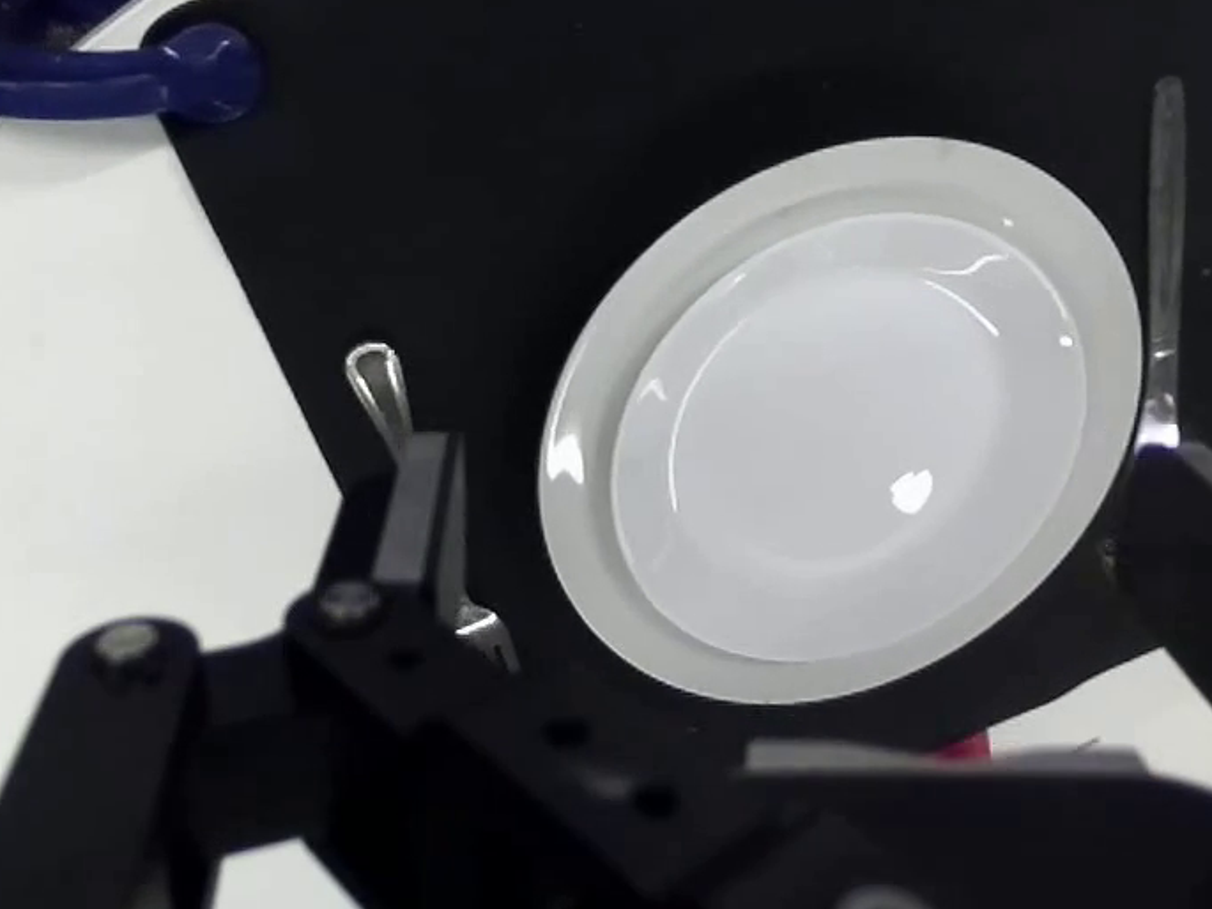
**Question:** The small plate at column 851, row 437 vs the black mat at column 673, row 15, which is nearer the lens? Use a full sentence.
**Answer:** Between the black mat at column 673, row 15 and the small plate at column 851, row 437, the nearer to the camera turns out to be the black mat.

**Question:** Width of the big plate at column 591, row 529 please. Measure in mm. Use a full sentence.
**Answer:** The big plate at column 591, row 529 is roughly 238mm across.

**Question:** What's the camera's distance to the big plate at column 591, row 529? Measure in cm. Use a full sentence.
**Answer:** The distance from the camera to the big plate at column 591, row 529 is 44.8cm.

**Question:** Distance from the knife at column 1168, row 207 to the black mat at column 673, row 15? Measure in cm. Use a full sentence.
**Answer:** The black mat at column 673, row 15 and the knife at column 1168, row 207 sit about 21.9cm from each other.

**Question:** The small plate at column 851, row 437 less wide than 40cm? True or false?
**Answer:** True

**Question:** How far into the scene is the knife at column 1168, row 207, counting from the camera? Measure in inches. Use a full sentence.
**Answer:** From the lens, the knife at column 1168, row 207 is about 18.4in away.

